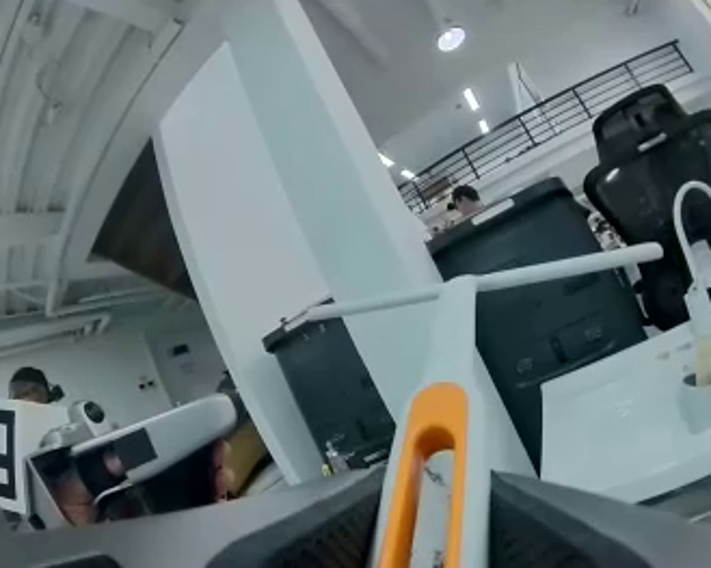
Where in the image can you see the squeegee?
[446,342]

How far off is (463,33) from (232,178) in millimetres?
4880

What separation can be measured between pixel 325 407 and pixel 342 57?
581.1 centimetres

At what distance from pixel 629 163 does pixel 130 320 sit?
461.4 centimetres

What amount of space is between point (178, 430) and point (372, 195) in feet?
2.200

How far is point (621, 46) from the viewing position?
3.615m

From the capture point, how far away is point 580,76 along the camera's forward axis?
4184mm

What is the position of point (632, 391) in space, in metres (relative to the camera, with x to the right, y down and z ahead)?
(0.591, 0.231, 0.520)

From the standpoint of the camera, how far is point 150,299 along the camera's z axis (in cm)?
380.1

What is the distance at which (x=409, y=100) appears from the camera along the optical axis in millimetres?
5501

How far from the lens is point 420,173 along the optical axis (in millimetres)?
5970

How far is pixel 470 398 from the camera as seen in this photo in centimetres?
10.3

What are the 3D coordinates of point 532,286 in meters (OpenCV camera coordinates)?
(0.501, -0.001, 0.839)

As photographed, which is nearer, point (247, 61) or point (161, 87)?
point (247, 61)

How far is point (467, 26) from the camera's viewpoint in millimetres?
4531

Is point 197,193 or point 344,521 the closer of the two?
point 344,521

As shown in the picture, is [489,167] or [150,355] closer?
[150,355]

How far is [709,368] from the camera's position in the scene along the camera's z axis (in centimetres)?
38.5
